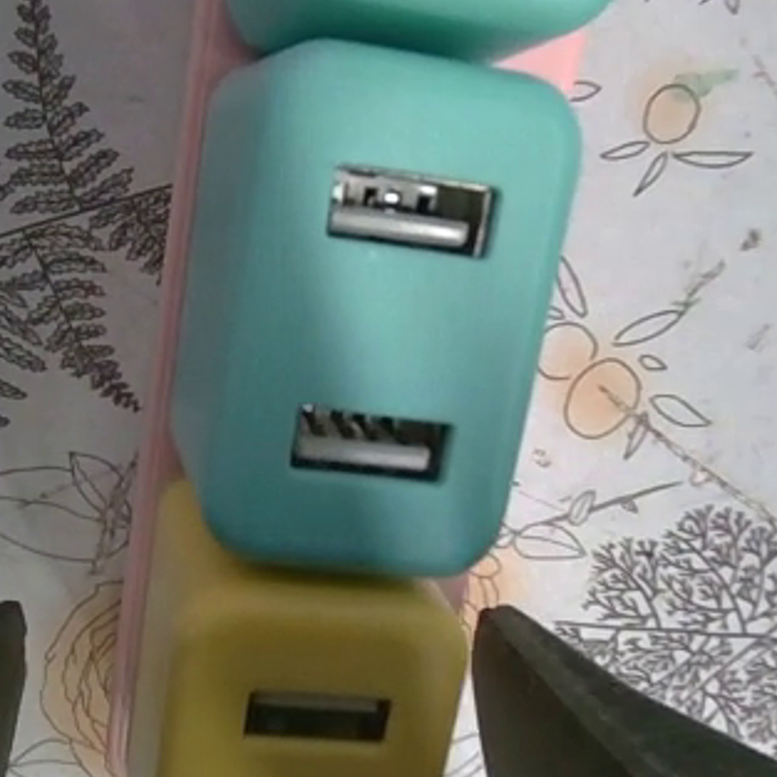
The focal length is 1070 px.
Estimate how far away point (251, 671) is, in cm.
8.8
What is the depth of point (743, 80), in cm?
15.2
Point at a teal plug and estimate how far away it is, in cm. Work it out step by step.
Pixel: (388, 157)
Endpoints: (331, 570), (405, 54)
Size in pixels = √((405 - 331)² + (570 - 54)²) = 521 px
Physical size ≈ 3.9 cm
Distance from the camera = focal length · physical size / size in pixels = 1070 · 3.9 / 521 = 8.0 cm
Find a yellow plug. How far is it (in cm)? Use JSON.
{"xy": [301, 666], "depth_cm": 8.9}
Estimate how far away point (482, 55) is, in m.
0.081
